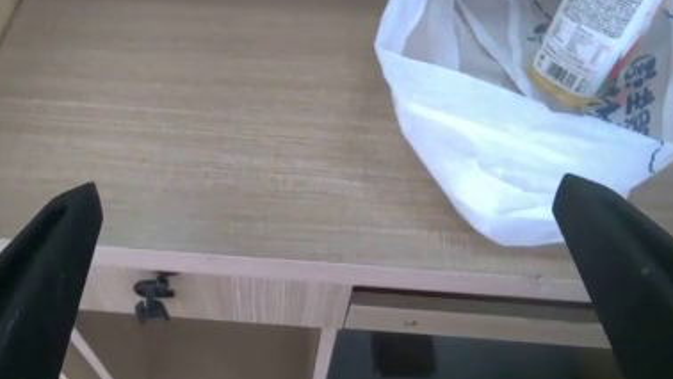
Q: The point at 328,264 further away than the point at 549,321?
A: nope
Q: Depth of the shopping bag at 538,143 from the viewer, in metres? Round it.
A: approximately 0.37 m
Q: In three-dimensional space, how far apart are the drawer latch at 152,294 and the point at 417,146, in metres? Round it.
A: approximately 0.21 m
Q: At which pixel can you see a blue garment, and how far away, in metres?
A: No blue garment in view, so I can't say.
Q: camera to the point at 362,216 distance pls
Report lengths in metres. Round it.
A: approximately 0.41 m
